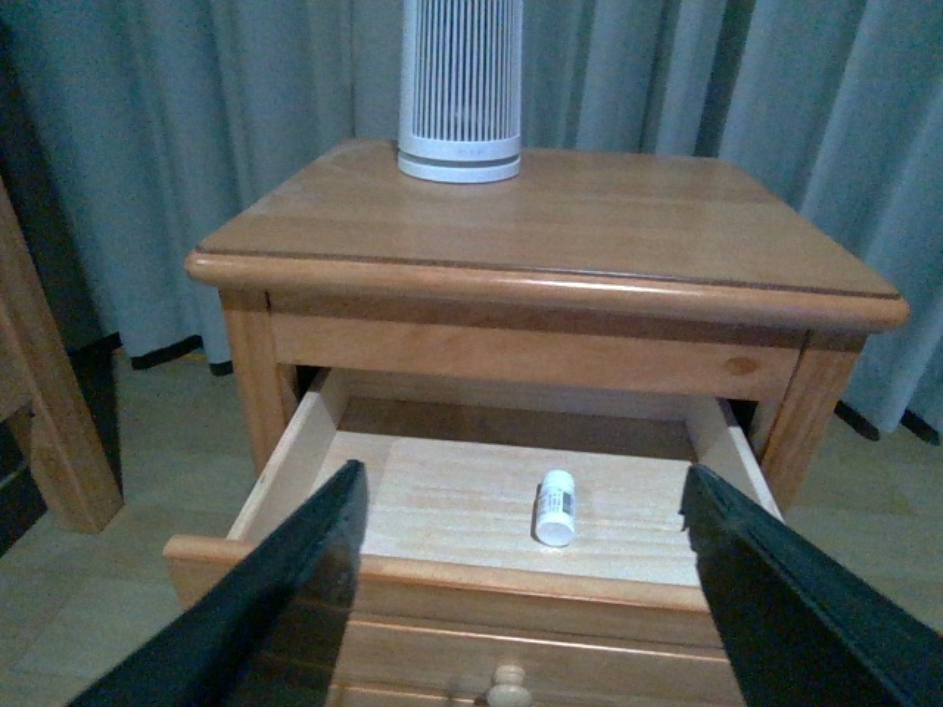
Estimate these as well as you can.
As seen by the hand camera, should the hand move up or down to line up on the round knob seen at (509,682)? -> Down
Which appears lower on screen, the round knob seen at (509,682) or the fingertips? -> The round knob seen at (509,682)
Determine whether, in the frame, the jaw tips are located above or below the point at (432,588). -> Above
